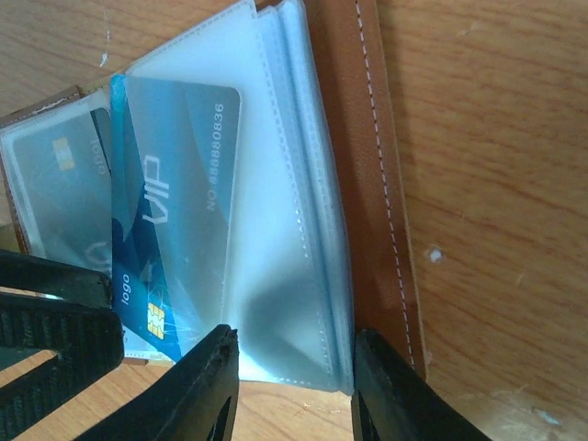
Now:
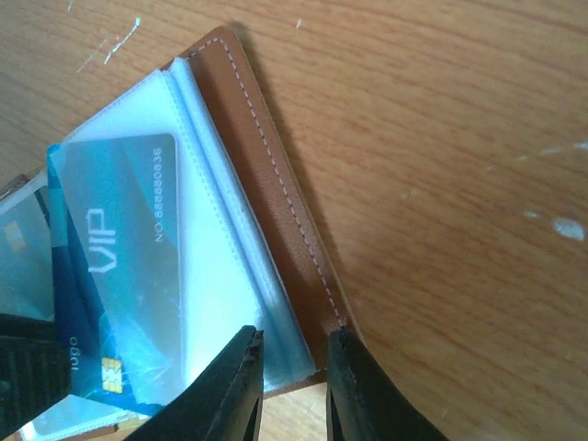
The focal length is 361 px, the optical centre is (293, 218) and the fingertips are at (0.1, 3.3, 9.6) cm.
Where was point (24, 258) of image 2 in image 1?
[71, 179]
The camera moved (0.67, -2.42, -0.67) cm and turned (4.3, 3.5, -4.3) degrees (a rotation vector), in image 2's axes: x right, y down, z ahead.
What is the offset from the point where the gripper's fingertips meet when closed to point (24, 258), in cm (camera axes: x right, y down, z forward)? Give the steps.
In image 1: (71, 179)
Lens distortion: small
With the camera's turn undone = (71, 179) rotated by (-4.3, -3.5, 4.3) degrees = (44, 187)
Parallax in y = 187 − 258 = -71 px
Pixels from centre = 187 − 218 = -31 px
Depth = (focal length × move down − pixels from centre × move ahead) ÷ parallax = (361 × (-2.42) − (-31) × (-0.67)) ÷ (-71) = (-873.62 − 20.77) ÷ (-71) = -894.39 ÷ (-71) = 12.6 cm
Right of the camera = (x − centre x) × depth ÷ focal length = (24 − 293) × 12.6 ÷ 361 = -9.4 cm
Down from the camera = (y − centre y) × depth ÷ focal length = (258 − 218) × 12.6 ÷ 361 = 1.4 cm
Offset = (right, down, depth) − fingertips = (-9.4, 1.4, 12.6) − (0.1, 3.3, 9.6) = (-9.5, -1.9, 3.0) cm
Is that point where the fingertips would close? no
